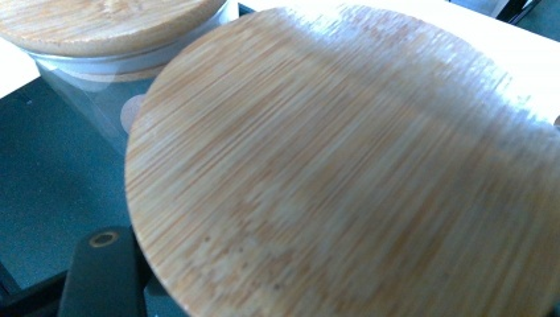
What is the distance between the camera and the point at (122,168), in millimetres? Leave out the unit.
142
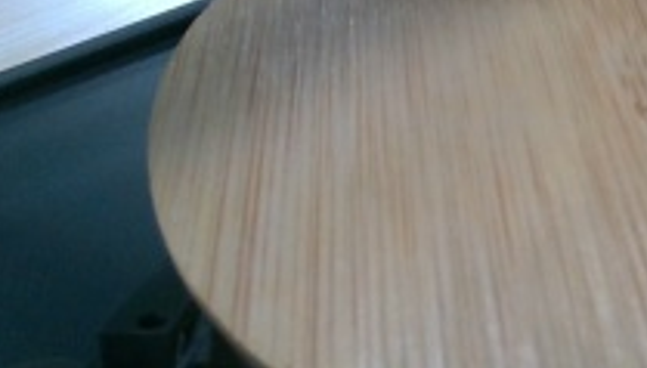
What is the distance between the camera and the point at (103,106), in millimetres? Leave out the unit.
232
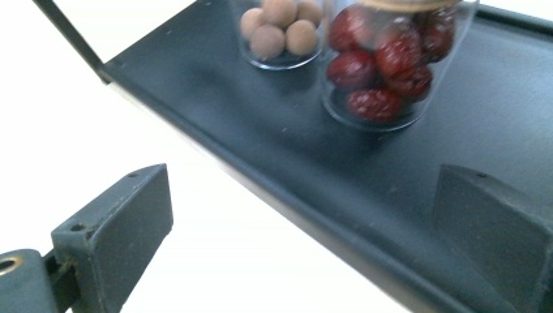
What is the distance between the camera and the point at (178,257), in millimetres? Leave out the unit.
144
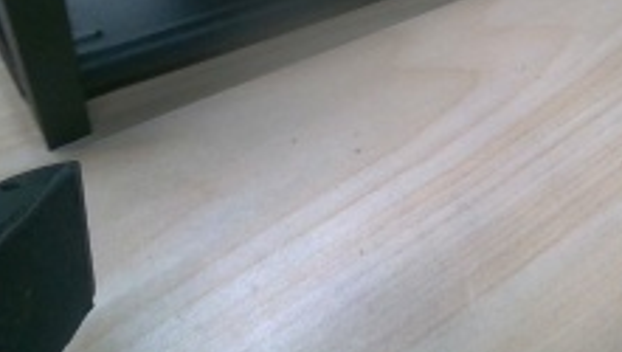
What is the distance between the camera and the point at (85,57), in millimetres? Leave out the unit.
129
